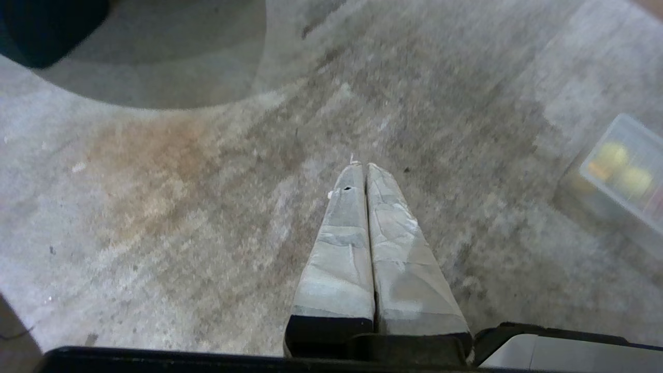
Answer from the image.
1. depth from camera for pixel (231, 268)
In mm, please.
about 637 millimetres
2. How much extra depth does pixel (107, 124) have over pixel (120, 295), in mm?
about 100 millimetres
3. Depth to pixel (556, 232), please. In mm, please.
about 680 millimetres
4. Tell me how far into the scene pixel (341, 27) sits, measured from the camera. In mm, please.
about 813 millimetres
5. camera to pixel (529, 341) distance pls
In mm, please.
about 387 millimetres
6. I'd like the distance from the camera to pixel (142, 309). In mm, please.
about 611 millimetres
7. How far is pixel (120, 295) away from pixel (529, 341), in mm?
about 662 millimetres
